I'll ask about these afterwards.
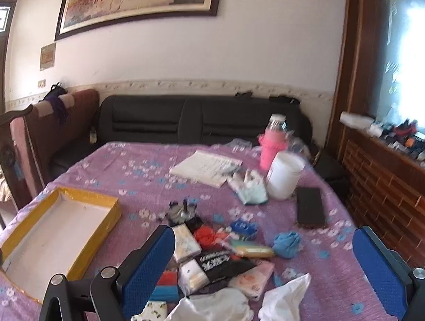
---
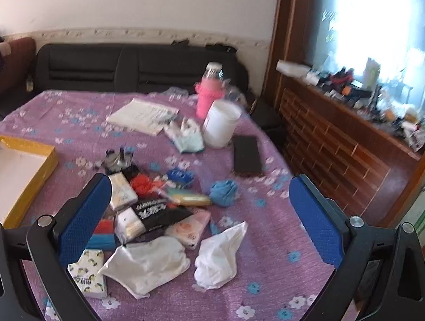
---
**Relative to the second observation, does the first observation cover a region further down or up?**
up

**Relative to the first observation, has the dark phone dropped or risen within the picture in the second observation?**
risen

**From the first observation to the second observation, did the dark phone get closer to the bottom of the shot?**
no

